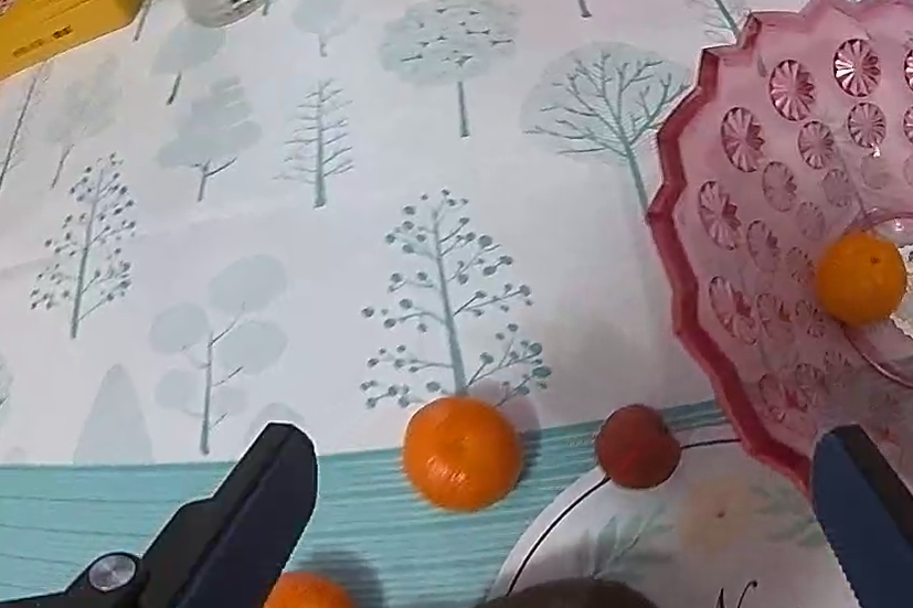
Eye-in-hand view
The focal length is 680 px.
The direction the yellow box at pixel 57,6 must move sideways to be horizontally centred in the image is right.
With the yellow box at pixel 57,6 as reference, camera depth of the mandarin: closer.
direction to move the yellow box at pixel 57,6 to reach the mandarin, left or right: right
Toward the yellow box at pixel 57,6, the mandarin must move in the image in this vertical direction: up.
